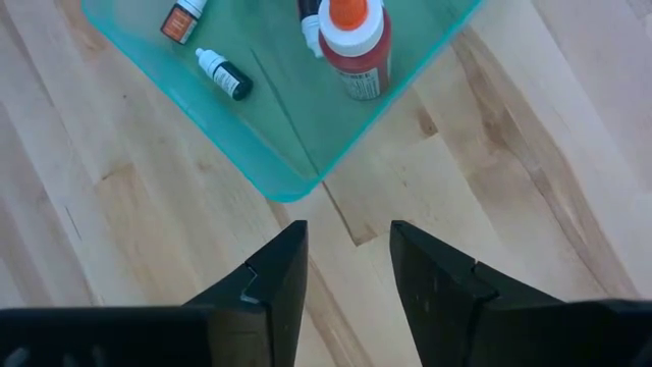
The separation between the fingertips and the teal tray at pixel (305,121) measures 147 mm.
